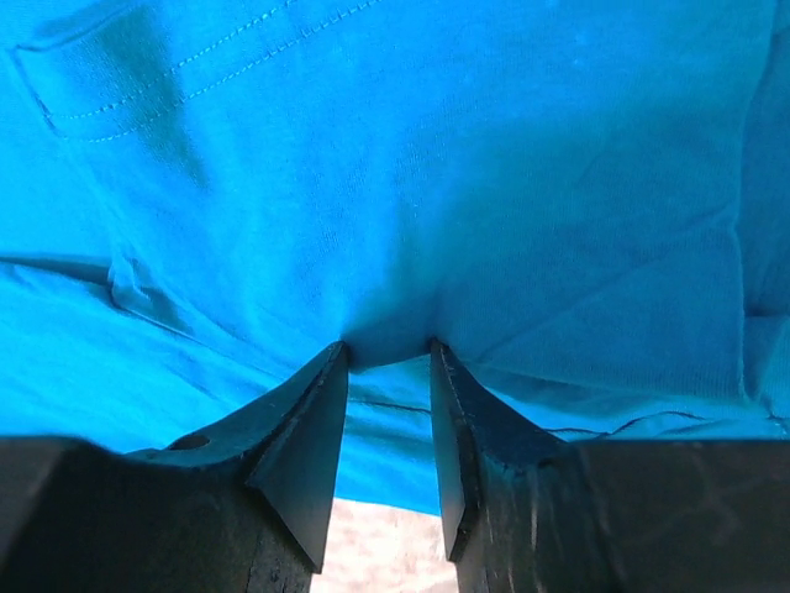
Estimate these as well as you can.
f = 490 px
Is the fingertip distance to the cloth at (x=541, y=185) shorter than 10 cm?
=> Yep.
